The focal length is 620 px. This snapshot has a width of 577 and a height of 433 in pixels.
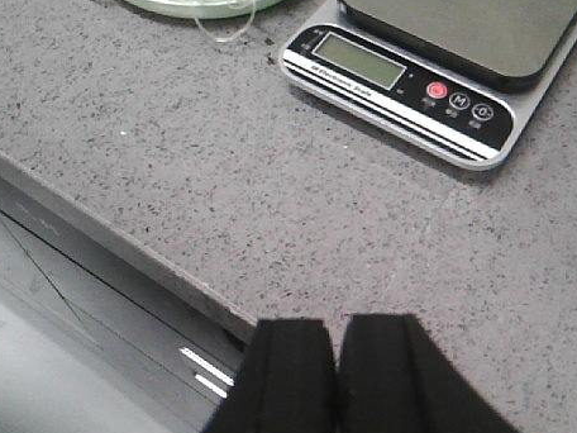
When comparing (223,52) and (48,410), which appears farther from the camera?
(48,410)

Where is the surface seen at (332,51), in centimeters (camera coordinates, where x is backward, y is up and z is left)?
(-37.3, 10.0, -2.6)

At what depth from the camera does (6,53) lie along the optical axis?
0.402 meters

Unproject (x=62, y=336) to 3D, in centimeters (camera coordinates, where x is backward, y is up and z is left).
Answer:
(-119.0, -21.9, 41.5)

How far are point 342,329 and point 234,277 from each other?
2.39 inches

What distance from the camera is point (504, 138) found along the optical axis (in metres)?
0.338

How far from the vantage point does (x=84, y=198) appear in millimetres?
346

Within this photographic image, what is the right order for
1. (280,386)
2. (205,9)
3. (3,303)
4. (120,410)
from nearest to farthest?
(280,386)
(205,9)
(120,410)
(3,303)

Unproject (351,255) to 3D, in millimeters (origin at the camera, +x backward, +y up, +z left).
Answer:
(-326, -20, -33)

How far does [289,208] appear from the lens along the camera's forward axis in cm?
34.1

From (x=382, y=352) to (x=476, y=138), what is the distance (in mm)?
266

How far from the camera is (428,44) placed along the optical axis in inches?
14.15

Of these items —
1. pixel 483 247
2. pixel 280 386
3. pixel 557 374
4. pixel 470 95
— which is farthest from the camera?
pixel 470 95

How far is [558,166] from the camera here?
1.163ft

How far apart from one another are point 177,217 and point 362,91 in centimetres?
12.6

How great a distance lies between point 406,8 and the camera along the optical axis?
37.3 centimetres

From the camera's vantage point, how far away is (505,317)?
1.009ft

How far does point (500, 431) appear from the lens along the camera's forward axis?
75mm

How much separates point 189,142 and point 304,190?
0.245 ft

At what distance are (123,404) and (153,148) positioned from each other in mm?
867

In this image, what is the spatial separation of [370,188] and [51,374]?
0.978 metres

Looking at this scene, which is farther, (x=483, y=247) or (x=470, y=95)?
(x=470, y=95)

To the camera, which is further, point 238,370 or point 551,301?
point 551,301
